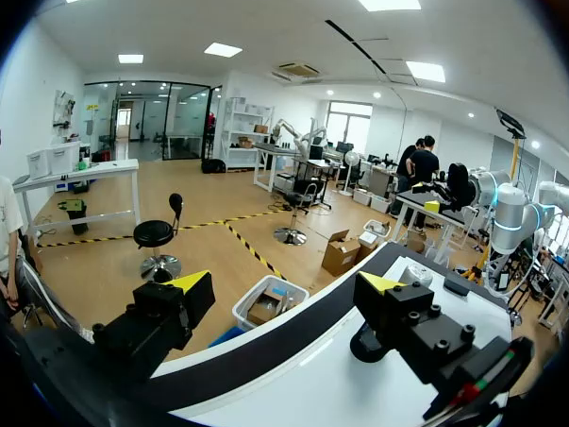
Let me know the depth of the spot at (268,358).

It's 0.28 meters away.

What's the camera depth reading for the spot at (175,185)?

Close to 3.22 meters.

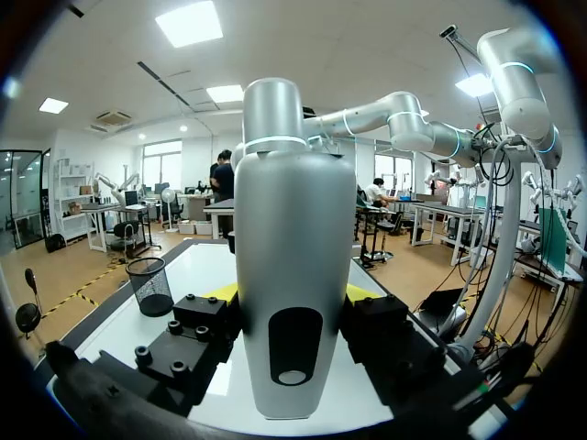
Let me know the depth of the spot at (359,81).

It's 2.35 meters away.

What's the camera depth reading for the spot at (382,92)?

Close to 2.57 meters.

